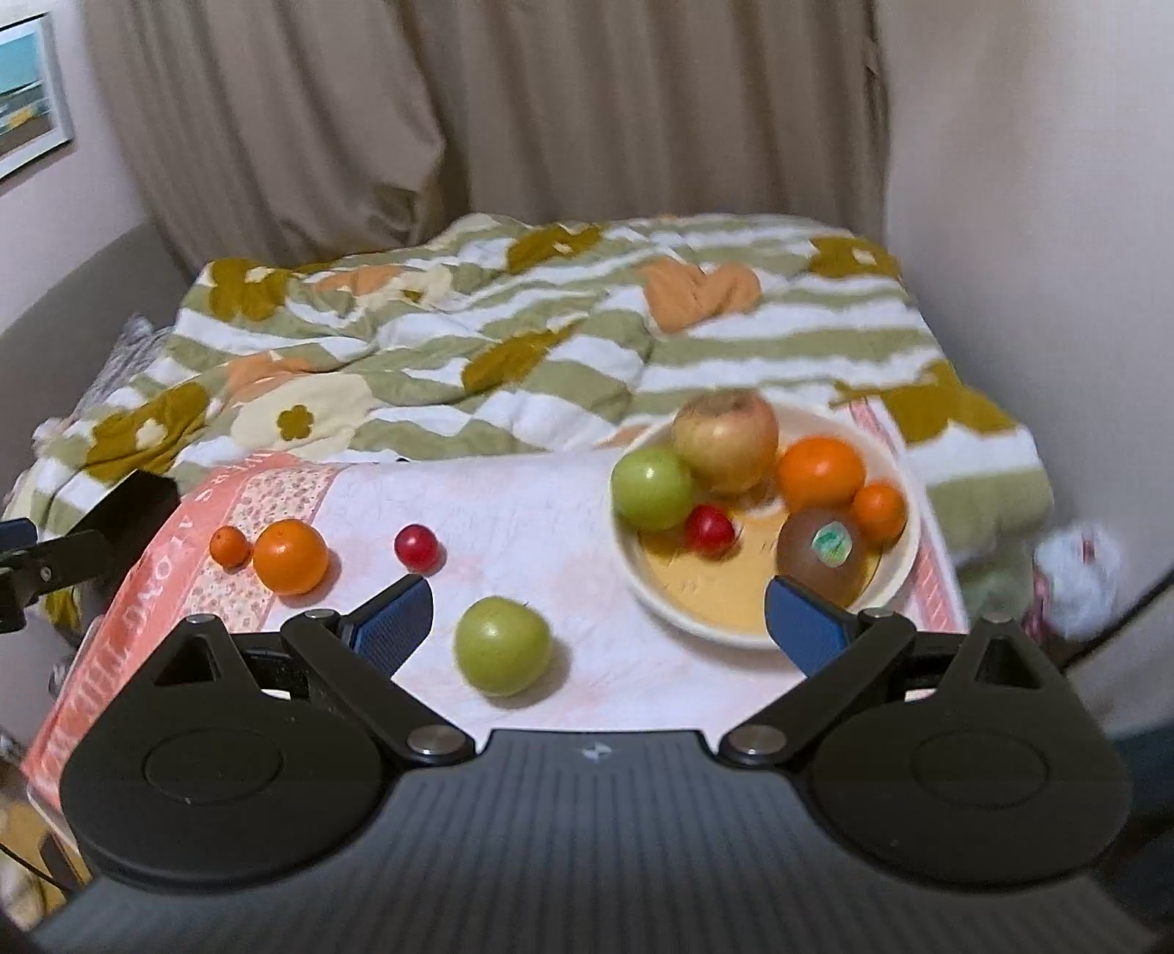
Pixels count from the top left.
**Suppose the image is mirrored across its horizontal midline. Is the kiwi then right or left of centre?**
right

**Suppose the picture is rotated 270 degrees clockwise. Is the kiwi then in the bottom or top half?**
top

